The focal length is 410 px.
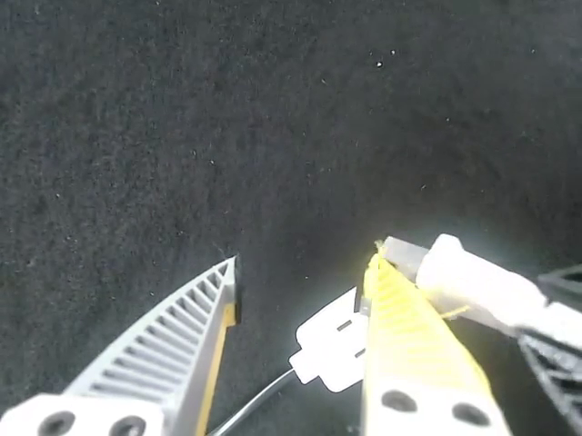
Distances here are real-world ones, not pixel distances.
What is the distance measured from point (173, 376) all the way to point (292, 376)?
0.331 feet

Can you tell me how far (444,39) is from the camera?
8.48 inches

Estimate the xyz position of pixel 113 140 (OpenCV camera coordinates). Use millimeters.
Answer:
(-78, -34, 195)

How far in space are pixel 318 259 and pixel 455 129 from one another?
0.093 meters

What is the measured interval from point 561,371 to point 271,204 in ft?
0.437

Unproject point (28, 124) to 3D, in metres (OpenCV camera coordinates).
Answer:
(-0.118, -0.041, 0.194)

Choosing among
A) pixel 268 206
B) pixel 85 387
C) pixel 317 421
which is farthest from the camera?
pixel 268 206

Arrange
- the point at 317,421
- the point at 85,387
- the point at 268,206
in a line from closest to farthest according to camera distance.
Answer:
1. the point at 85,387
2. the point at 317,421
3. the point at 268,206

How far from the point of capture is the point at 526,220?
0.629 ft

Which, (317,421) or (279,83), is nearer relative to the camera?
(317,421)

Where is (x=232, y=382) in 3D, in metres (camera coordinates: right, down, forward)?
(-0.020, 0.070, 0.171)

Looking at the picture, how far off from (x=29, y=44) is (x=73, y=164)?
0.070 meters

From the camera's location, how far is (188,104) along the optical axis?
20.1cm

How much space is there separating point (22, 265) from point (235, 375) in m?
0.103

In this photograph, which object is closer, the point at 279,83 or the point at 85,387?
the point at 85,387

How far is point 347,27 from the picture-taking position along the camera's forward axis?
216 mm

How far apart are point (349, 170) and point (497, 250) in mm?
76

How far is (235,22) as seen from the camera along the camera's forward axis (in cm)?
21.4

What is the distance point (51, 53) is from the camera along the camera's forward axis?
0.204 m

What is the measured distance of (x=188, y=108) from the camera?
20.1cm

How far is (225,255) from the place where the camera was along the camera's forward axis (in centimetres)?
18.4

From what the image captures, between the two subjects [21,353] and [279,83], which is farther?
[279,83]

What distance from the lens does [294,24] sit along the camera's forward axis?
8.47 inches
